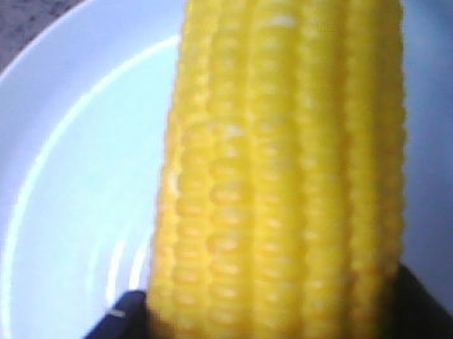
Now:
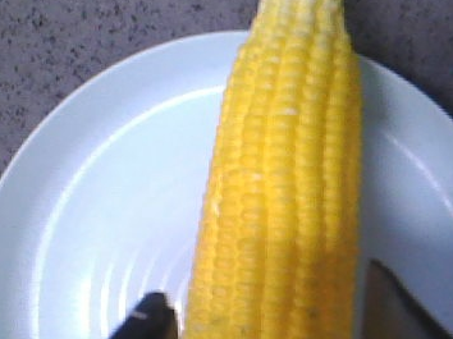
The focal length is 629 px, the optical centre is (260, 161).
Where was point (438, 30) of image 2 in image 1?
out of view
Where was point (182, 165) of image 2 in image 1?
hidden
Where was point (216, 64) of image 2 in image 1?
out of view
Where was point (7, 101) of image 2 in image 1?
out of view
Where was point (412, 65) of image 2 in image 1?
out of view
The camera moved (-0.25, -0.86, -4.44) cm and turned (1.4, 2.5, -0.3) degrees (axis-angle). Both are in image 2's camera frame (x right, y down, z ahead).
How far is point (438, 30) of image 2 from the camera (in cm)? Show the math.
Match in image 1: out of view, so can't triangulate
Depth ≈ 21.8 cm
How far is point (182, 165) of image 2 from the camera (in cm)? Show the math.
Match in image 1: hidden, so can't triangulate
Depth ≈ 22.5 cm
